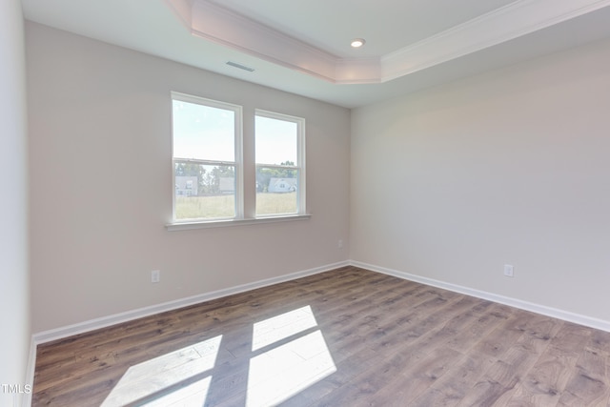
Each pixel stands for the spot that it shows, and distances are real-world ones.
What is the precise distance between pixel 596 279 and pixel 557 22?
2241mm

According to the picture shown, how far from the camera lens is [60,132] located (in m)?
2.45

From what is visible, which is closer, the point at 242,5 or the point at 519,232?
the point at 242,5

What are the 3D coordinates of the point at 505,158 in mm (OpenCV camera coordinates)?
(2150, -480, 3191)

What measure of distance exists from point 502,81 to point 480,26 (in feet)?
2.46

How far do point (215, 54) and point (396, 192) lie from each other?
286 cm

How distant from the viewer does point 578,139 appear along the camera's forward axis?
2750 millimetres

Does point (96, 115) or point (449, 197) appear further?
point (449, 197)

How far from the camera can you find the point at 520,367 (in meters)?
2.08

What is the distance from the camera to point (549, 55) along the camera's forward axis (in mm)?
2873

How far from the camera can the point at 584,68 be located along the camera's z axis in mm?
2697

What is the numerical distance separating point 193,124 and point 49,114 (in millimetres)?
1203

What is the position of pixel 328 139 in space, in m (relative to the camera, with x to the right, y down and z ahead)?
(0.35, -0.97, 4.52)

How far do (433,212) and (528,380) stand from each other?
2182 millimetres

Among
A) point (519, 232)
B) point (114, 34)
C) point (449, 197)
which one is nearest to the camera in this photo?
point (114, 34)

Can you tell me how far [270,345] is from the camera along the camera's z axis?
7.77ft

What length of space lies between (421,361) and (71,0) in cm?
355

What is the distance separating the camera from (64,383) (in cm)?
190

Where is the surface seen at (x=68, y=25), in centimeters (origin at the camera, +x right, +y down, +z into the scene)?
(-188, -142, 237)

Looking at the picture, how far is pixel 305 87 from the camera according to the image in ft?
12.3

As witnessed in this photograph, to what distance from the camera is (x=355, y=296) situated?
3441 millimetres

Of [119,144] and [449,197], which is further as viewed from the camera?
[449,197]

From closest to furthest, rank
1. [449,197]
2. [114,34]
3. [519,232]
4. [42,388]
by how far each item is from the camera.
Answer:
[42,388], [114,34], [519,232], [449,197]
